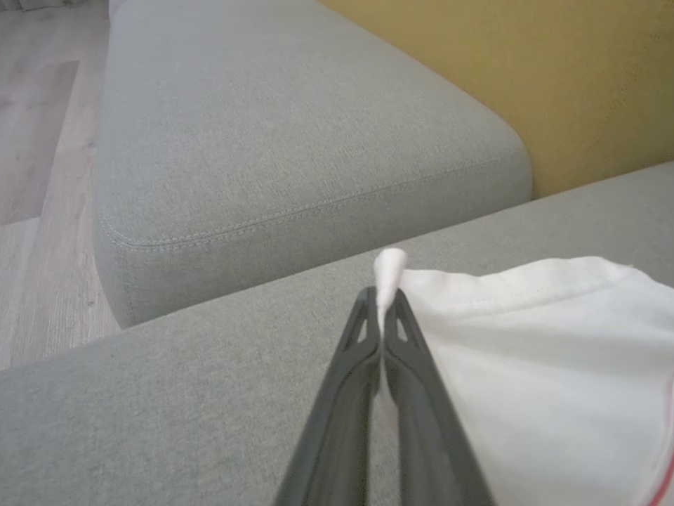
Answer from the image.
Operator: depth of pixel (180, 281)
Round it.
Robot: 34 cm
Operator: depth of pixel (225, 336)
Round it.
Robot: 22 cm
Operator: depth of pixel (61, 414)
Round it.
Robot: 19 cm
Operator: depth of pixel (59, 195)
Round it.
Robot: 96 cm
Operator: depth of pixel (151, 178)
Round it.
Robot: 37 cm
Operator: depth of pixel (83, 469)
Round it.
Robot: 17 cm
